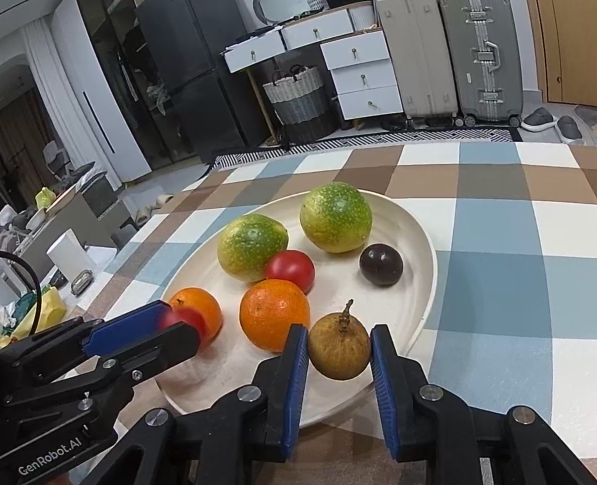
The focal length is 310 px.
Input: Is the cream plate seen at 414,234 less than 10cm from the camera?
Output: Nope.
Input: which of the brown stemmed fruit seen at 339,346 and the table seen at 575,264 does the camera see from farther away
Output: table
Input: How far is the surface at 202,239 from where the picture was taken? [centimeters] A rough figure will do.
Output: 36
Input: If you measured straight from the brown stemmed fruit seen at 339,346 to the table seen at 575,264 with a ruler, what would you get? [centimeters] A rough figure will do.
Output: 18
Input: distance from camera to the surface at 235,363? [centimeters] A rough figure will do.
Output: 19
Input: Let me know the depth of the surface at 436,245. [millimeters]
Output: 215
